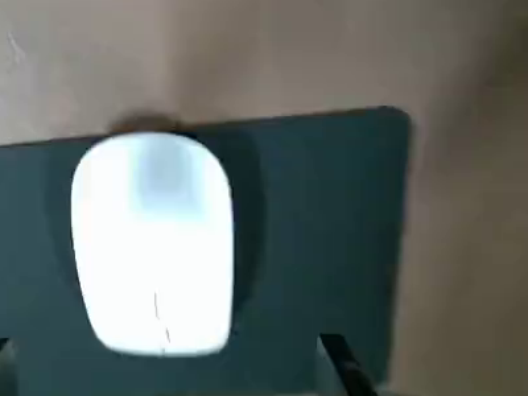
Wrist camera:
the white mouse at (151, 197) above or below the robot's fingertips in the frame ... above
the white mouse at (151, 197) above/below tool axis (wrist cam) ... up 3.9 centimeters
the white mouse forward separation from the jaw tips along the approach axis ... 2.7 centimeters
